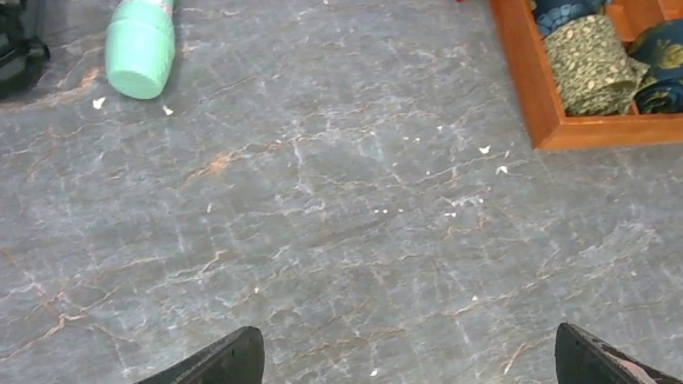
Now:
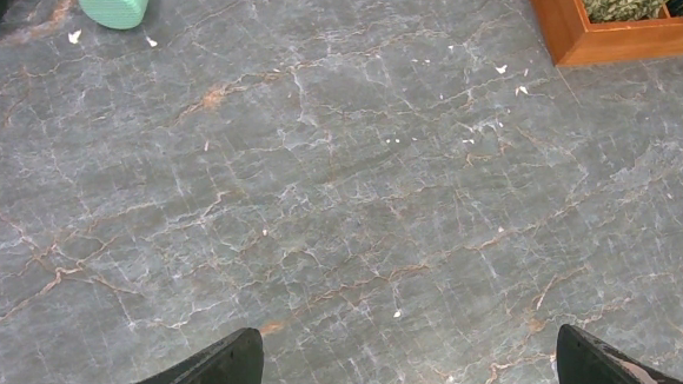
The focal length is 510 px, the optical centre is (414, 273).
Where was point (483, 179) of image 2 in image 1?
[462, 250]
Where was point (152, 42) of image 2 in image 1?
[168, 111]
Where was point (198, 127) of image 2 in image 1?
[203, 190]
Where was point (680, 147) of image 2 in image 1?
[645, 229]
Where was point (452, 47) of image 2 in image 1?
[441, 128]
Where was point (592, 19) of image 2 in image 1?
[568, 112]
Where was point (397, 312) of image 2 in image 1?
[374, 371]
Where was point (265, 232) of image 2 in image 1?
[257, 290]
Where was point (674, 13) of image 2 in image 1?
[642, 108]
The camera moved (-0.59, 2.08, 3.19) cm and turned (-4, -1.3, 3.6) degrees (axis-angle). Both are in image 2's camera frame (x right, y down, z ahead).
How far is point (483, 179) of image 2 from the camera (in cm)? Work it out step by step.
In image 1: (462, 250)
Lens distortion: small
Without the rotation = (462, 250) rotated by (4, 1.3, -3.6) degrees = (471, 211)
Shift in y = 211 - 179 = 32 px
Pixels from centre = 211 - 273 = -62 px
Depth = (focal length * move down - pixels from centre * move ahead) / shift = (510 * 2.08 - (-62) * 3.19) / 32 = (1060.8 - (-197.78)) / 32 = 1258.58 / 32 = 39.3 cm
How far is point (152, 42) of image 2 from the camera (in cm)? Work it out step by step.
In image 1: (168, 111)
Lens distortion: small
Without the rotation = (168, 111) rotated by (4, 1.3, -3.6) degrees = (166, 89)
Shift in y = 89 - 42 = 47 px
Pixels from centre = 89 - 273 = -184 px
Depth = (focal length * move down - pixels from centre * move ahead) / shift = (510 * 2.08 - (-184) * 3.19) / 47 = (1060.8 - (-586.96)) / 47 = 1647.76 / 47 = 35.1 cm
